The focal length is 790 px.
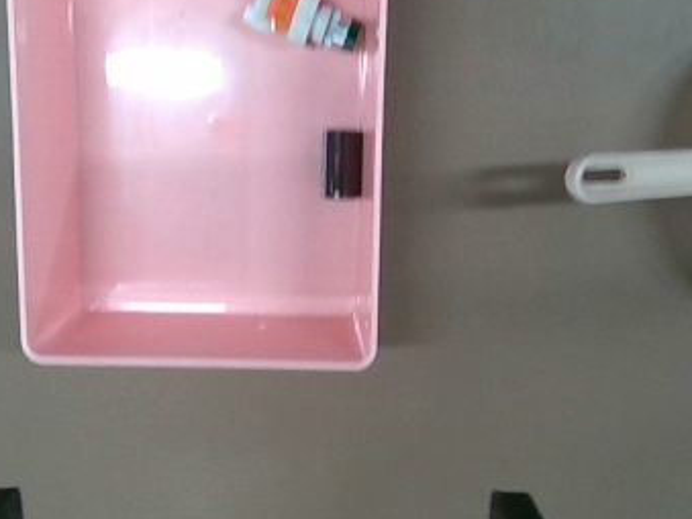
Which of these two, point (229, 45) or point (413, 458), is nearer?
point (229, 45)

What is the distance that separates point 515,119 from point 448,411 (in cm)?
23.9

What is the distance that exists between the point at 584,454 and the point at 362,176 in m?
0.29

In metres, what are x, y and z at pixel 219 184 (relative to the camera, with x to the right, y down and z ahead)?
(-0.099, -0.058, 0.611)

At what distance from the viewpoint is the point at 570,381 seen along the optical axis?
0.65 meters

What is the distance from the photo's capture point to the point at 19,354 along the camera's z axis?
625 mm

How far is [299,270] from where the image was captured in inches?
24.54

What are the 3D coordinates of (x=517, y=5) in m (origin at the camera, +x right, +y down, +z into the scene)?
(0.129, -0.193, 0.600)

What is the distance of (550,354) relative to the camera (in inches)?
25.42

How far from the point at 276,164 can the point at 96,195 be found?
0.14 metres

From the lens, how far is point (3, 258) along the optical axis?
612 millimetres

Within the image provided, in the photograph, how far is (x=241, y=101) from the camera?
60.0cm

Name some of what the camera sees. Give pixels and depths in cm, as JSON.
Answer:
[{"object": "bin", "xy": [50, 131], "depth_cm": 54.9}, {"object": "dark cylinder", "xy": [343, 166], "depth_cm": 58.8}]

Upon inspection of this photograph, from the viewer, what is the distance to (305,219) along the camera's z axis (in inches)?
24.28

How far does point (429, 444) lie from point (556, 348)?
12.8cm

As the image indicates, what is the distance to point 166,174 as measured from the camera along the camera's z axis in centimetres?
60.9
